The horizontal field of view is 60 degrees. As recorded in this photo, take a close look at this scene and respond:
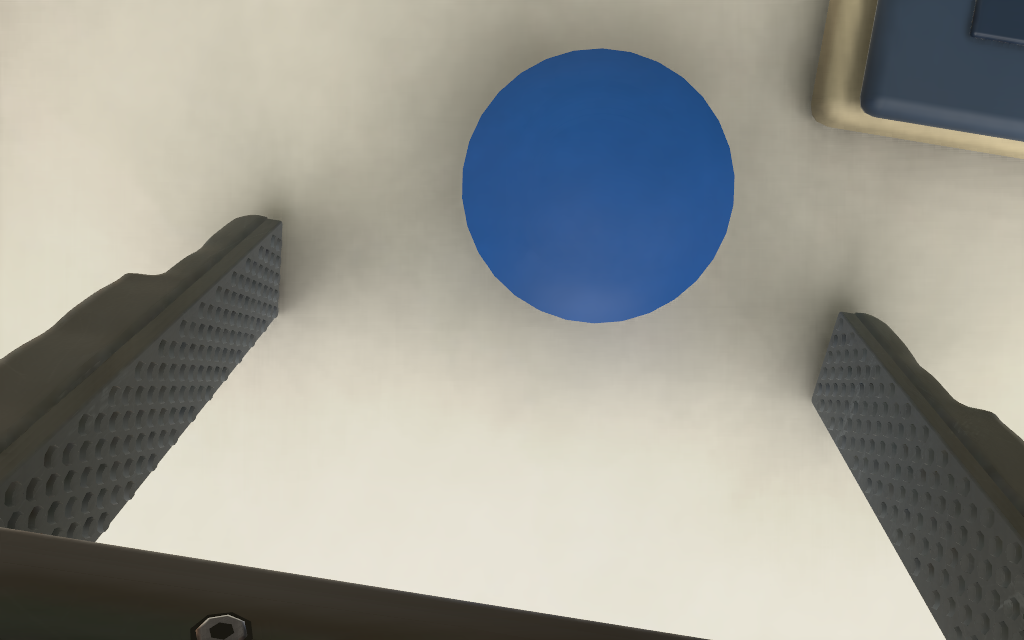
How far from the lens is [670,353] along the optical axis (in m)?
0.213

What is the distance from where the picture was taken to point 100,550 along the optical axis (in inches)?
3.02

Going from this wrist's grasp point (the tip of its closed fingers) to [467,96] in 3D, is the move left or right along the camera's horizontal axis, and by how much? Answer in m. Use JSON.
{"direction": "left", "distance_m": 0.020}

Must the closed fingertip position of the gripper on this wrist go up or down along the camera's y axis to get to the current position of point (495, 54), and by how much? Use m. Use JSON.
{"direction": "up", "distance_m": 0.061}

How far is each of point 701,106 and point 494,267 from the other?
0.046m

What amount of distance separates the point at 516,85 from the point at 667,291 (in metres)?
0.045

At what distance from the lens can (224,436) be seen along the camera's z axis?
0.702 ft

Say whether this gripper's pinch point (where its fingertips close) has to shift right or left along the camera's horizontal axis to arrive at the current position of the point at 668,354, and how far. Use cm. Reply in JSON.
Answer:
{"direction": "right", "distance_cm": 2.8}

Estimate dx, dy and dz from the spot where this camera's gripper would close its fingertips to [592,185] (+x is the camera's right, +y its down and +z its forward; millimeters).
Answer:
(4, -21, -59)

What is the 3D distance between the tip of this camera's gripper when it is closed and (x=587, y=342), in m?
0.012

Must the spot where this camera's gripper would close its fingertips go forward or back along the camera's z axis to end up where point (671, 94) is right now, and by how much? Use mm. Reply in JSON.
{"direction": "back", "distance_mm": 56}

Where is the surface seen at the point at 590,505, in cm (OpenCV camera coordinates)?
(1.9, 4.5, 21.5)

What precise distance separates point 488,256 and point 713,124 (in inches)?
1.79

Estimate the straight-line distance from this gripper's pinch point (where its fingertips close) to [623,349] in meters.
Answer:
0.020

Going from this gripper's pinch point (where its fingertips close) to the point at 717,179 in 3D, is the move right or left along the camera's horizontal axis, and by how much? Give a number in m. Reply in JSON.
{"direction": "right", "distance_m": 0.026}

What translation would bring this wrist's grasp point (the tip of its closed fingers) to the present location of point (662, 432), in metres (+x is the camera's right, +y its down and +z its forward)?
(0.027, 0.029, 0.006)

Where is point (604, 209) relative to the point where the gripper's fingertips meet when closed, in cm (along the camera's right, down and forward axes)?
(0.6, -1.7, -5.9)

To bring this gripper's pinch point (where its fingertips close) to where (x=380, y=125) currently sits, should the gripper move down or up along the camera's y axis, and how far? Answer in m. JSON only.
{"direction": "up", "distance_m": 0.044}

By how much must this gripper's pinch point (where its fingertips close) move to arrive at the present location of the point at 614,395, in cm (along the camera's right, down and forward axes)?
(1.5, 2.0, 0.5)

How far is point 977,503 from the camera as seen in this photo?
135 millimetres
